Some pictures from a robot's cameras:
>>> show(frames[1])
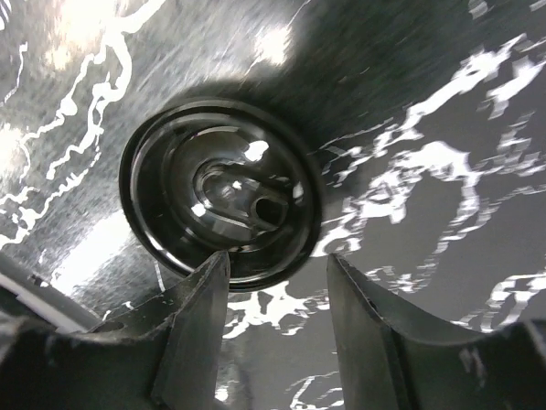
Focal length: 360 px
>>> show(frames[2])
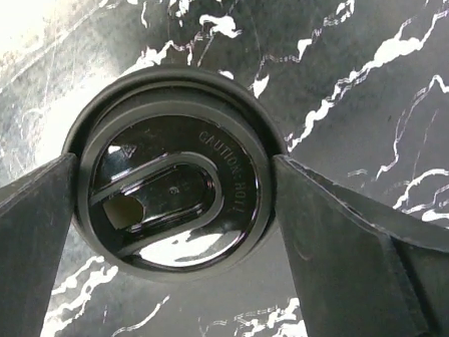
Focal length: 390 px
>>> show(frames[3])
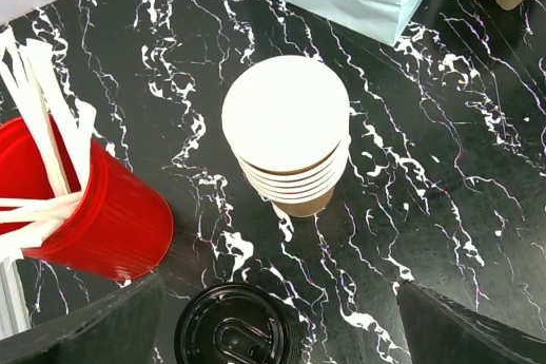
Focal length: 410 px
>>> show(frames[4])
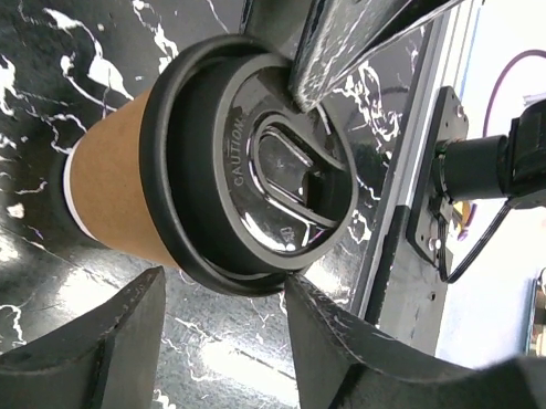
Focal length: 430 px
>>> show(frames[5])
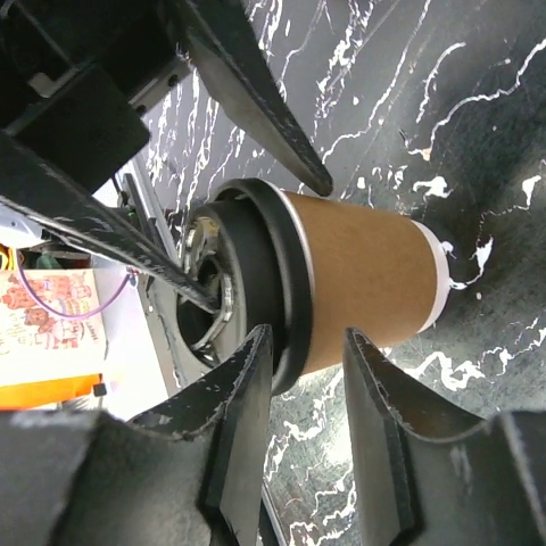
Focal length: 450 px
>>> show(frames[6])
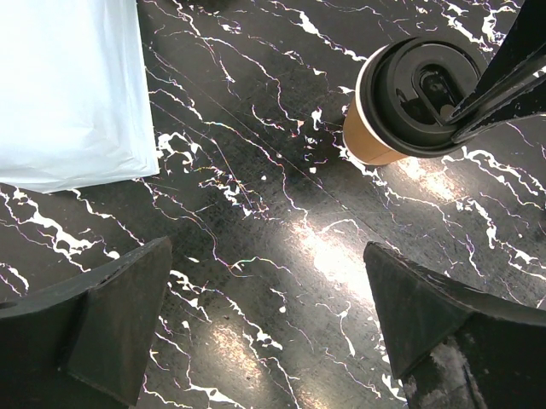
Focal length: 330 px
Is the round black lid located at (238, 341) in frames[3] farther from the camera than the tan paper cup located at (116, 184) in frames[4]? yep
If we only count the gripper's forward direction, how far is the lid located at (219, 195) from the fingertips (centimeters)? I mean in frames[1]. 3.5
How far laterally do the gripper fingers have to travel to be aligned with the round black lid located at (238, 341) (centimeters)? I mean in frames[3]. 3.7 to the left
